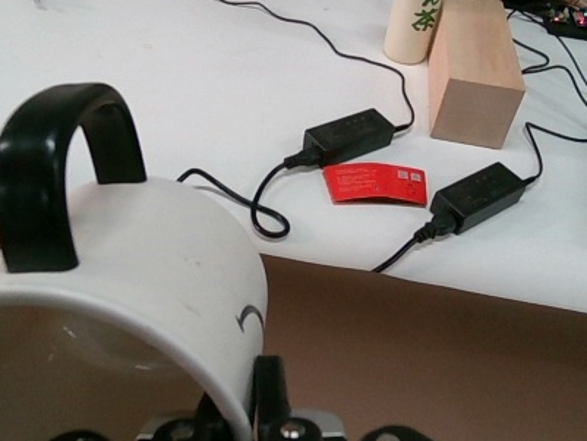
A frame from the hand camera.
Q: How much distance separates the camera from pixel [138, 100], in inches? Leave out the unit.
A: 28.5
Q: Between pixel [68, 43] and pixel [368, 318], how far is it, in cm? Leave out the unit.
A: 59.5
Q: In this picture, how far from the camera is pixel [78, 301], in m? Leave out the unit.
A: 0.121
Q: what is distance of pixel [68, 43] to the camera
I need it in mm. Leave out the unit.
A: 801
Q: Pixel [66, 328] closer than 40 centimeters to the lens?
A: yes
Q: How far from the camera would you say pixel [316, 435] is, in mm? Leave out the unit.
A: 121
